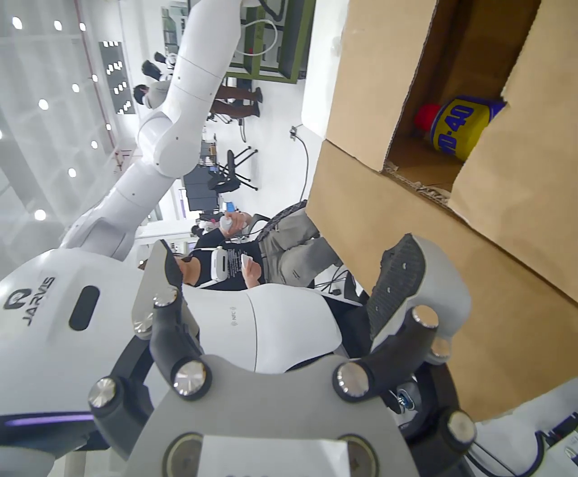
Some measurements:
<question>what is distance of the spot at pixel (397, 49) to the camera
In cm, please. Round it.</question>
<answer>From where the picture was taken, the spot at pixel (397, 49) is about 16 cm away.</answer>
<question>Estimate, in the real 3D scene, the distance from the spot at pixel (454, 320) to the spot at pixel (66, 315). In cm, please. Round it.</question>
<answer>Taking depth into account, the spot at pixel (454, 320) and the spot at pixel (66, 315) are 40 cm apart.</answer>
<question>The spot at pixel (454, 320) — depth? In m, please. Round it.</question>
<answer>Along the camera's viewing axis, the spot at pixel (454, 320) is 0.07 m out.</answer>
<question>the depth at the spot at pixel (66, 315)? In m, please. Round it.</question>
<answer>From the lens, the spot at pixel (66, 315) is about 0.26 m away.</answer>
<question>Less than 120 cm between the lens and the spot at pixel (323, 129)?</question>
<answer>Yes</answer>
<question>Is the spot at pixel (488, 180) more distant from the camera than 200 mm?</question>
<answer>No</answer>
